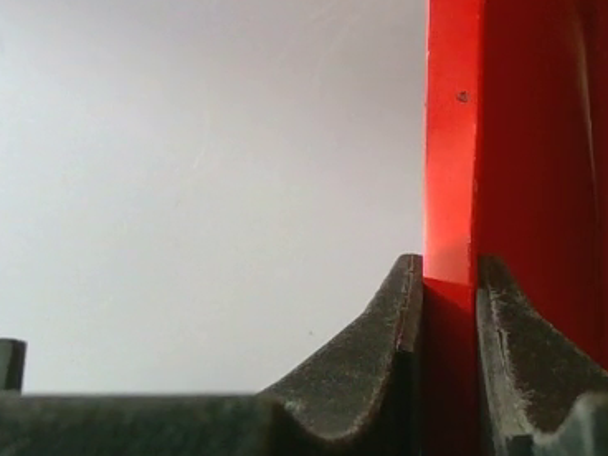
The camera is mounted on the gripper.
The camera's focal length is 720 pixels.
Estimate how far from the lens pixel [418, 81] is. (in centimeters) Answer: Roughly 56.8 centimeters from the viewpoint.
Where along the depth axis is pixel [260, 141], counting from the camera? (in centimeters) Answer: The camera is 58.7 centimeters from pixel [260, 141].
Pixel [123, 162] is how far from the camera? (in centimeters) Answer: The depth is 59.7 centimeters.
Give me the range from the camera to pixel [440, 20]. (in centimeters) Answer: Looks like 12.4 centimeters.
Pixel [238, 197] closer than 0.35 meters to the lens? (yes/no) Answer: no
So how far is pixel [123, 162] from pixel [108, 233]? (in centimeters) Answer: About 5.8 centimeters.
